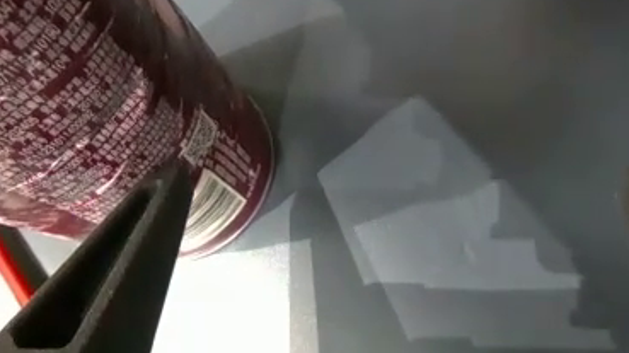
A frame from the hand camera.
<question>the camera and point (578, 46) less than 40 centimetres apart?
A. No
B. Yes</question>
<answer>B.</answer>
<question>What distance separates point (403, 121) from the camera?
A. 43 centimetres
B. 20 centimetres</question>
<answer>B.</answer>
<question>At what distance from the camera does point (524, 219) appear?
A. 9 centimetres
B. 18 centimetres</question>
<answer>B.</answer>
